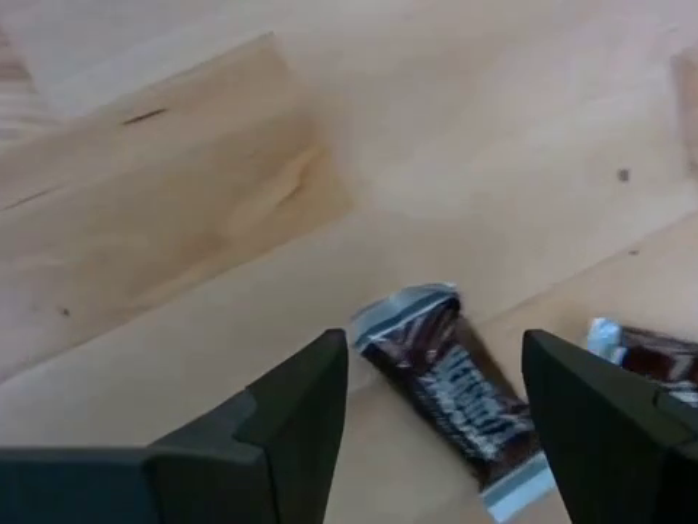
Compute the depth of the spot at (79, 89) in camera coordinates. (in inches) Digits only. 4.1
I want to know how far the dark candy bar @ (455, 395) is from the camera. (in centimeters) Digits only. 12.1
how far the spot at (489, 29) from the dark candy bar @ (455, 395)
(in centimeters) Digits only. 9.1
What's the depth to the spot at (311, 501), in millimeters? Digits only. 79
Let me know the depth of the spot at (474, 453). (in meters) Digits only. 0.126
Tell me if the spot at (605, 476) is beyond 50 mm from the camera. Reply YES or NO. YES
